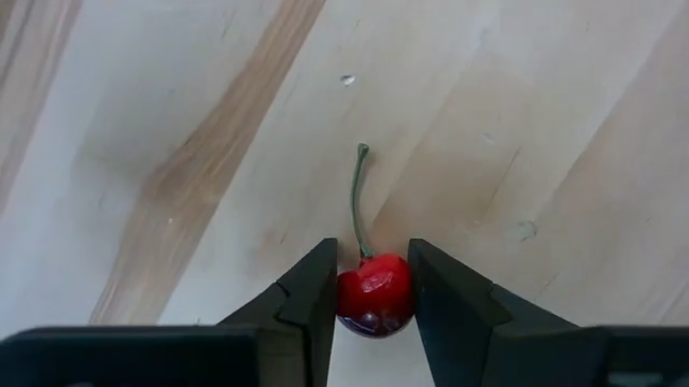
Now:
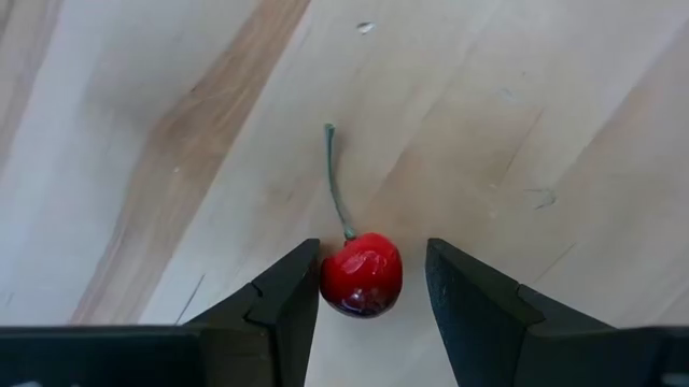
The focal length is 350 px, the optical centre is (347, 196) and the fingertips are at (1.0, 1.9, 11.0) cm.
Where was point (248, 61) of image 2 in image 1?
[238, 114]
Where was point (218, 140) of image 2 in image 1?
[210, 190]
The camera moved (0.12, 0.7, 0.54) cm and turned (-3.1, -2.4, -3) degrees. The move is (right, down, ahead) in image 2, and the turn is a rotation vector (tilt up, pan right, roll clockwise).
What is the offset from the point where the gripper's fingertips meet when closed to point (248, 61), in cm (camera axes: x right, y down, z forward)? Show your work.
Same point in image 1: (238, 114)
Lens distortion: small
Corrected for the turn = (238, 114) rotated by (3.1, 2.4, 3) degrees = (257, 90)
Disparity in y = 90 − 61 = 29 px
Pixels from centre = 90 − 196 = -106 px
Depth = (focal length × move down − pixels from centre × move ahead) / disparity = (350 × 0.7 − (-106) × 0.54) / 29 = (245 − (-57.24)) / 29 = 302.24 / 29 = 10.4 cm
Right of the camera = (x − centre x) × depth / focal length = (248 − 347) × 10.4 / 350 = -2.9 cm
Down from the camera = (y − centre y) × depth / focal length = (61 − 196) × 10.4 / 350 = -4.0 cm
From the fingertips = (right, down, depth) − fingertips = (-2.9, -4.0, 10.4) − (1.0, 1.9, 11.0) = (-3.9, -5.9, -0.6) cm
Between the fingers? no
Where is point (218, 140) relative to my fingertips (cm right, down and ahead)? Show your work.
Same point in image 1: (210, 190)
Lens distortion: small
Corrected for the turn = (210, 190) rotated by (3.1, 2.4, 3) degrees = (227, 165)
Disparity in y = 165 − 140 = 25 px
Pixels from centre = 165 − 196 = -31 px
Depth = (focal length × move down − pixels from centre × move ahead) / disparity = (350 × 0.7 − (-31) × 0.54) / 25 = (245 − (-16.74)) / 25 = 261.74 / 25 = 10.5 cm
Right of the camera = (x − centre x) × depth / focal length = (218 − 347) × 10.5 / 350 = -3.9 cm
Down from the camera = (y − centre y) × depth / focal length = (140 − 196) × 10.5 / 350 = -1.7 cm
From the fingertips = (right, down, depth) − fingertips = (-3.9, -1.7, 10.5) − (1.0, 1.9, 11.0) = (-4.9, -3.6, -0.5) cm
Between the fingers? no
